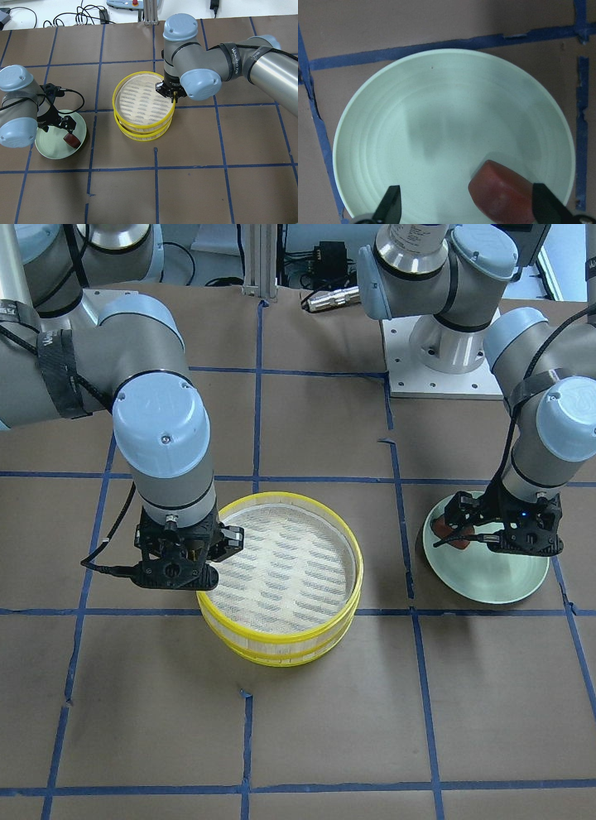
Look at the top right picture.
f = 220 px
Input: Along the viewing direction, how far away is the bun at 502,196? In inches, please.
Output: 6.9 inches.
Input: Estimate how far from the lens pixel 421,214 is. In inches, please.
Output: 8.4 inches.
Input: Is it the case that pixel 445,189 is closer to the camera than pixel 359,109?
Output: No.
